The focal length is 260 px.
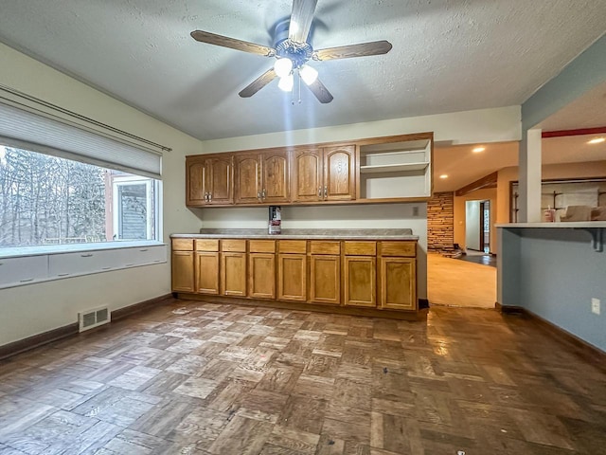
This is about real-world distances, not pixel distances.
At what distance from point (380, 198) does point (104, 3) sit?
3.00m

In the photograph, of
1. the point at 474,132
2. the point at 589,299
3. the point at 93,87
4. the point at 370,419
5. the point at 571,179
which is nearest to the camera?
the point at 370,419

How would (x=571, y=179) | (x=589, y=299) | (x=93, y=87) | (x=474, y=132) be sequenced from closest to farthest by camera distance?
1. (x=589, y=299)
2. (x=93, y=87)
3. (x=474, y=132)
4. (x=571, y=179)

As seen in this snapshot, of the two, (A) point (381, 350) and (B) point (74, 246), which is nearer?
(A) point (381, 350)

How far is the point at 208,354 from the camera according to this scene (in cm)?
210

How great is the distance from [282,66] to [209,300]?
3076mm

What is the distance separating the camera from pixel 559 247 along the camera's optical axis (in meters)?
2.52

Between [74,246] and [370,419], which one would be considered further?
[74,246]

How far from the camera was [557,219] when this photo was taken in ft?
12.1

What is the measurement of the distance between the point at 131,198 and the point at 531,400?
4.29 metres

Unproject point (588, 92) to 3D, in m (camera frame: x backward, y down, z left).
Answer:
(-2.09, -1.09, -2.32)

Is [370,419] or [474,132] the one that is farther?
[474,132]

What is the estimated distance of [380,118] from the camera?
11.0 feet

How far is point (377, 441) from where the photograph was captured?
1255mm

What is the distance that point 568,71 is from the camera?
223 centimetres

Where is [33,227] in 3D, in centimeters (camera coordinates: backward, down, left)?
(-237, 0, 248)

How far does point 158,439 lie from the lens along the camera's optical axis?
4.15 feet

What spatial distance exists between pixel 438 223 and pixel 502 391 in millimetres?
9145

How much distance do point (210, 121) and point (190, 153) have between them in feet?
2.72

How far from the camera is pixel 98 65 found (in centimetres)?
225

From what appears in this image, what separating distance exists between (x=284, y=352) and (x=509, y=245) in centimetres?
298

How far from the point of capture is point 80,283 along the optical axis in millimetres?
2578

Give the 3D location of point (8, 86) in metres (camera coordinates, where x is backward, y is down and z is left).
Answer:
(-2.05, -1.12, 2.35)
